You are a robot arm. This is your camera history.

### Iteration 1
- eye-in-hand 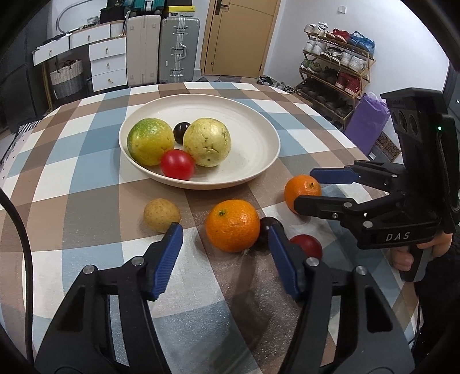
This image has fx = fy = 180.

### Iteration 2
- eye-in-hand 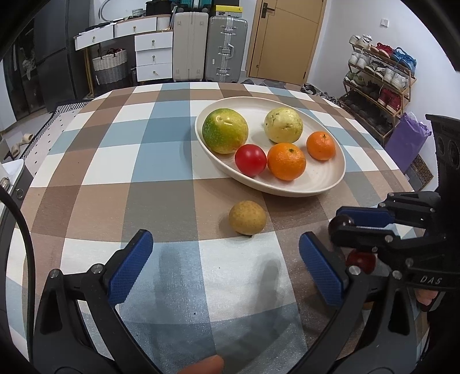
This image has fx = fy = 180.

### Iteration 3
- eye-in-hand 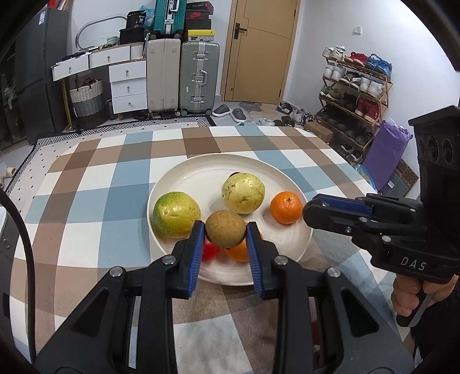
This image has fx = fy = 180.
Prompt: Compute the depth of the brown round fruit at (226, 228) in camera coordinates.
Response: 12.0 centimeters

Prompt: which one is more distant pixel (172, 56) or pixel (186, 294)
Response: pixel (172, 56)

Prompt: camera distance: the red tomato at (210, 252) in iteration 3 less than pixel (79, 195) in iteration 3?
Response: yes

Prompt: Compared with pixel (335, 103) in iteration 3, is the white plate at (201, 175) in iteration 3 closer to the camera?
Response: yes

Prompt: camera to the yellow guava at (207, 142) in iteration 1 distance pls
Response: 18.0 centimeters

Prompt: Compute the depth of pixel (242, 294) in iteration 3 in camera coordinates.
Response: 17.0 centimeters

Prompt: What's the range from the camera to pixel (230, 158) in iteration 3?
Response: 31.9 centimeters

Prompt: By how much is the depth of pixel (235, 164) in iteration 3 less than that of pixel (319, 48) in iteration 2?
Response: 153.7 centimeters

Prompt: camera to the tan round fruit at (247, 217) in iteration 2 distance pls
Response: 14.7 centimeters

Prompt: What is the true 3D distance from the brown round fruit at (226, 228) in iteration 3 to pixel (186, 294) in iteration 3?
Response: 6.0 centimeters

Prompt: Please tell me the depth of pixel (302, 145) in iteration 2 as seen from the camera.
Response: 26.8 centimeters

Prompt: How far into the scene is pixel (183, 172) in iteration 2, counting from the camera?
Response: 21.0 centimeters

